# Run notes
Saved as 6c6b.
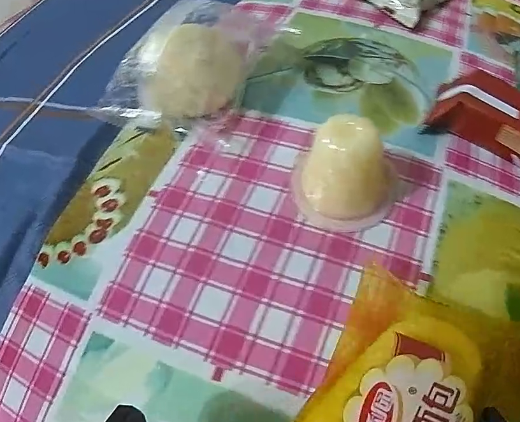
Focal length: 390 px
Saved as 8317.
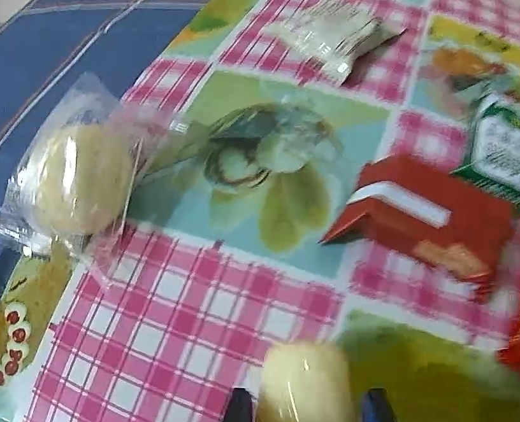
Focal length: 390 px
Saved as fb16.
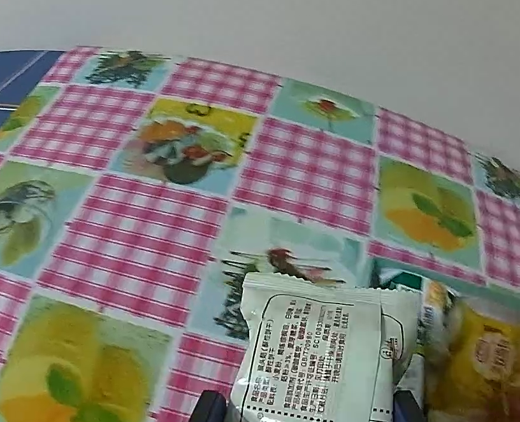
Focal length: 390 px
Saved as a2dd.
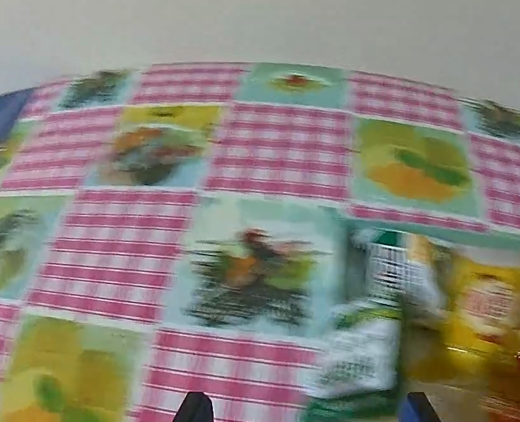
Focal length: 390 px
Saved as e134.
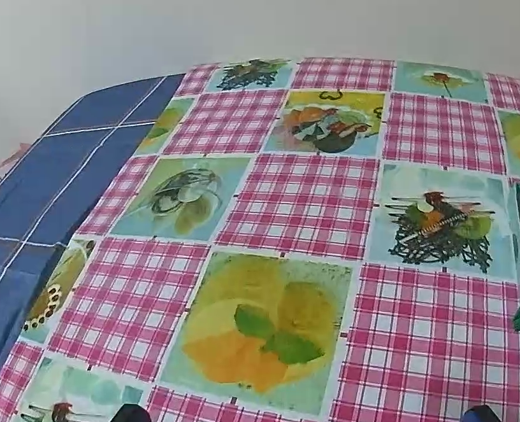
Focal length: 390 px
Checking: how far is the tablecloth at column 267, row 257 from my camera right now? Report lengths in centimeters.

30.6 centimeters.

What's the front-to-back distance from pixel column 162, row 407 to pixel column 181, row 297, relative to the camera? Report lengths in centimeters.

6.5 centimeters.

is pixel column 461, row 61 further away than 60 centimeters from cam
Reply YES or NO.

NO.

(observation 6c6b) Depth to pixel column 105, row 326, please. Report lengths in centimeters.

15.0 centimeters.

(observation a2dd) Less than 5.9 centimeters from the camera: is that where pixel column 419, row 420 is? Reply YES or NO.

NO.

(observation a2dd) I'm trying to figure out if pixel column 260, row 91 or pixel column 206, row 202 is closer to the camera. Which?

Pixel column 206, row 202.

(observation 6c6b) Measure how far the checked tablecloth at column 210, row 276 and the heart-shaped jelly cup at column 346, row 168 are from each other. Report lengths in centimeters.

6.9 centimeters.

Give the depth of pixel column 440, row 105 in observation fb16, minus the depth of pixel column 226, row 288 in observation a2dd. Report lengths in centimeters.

18.1 centimeters.

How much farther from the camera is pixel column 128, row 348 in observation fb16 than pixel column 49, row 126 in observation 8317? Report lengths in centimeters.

6.9 centimeters.

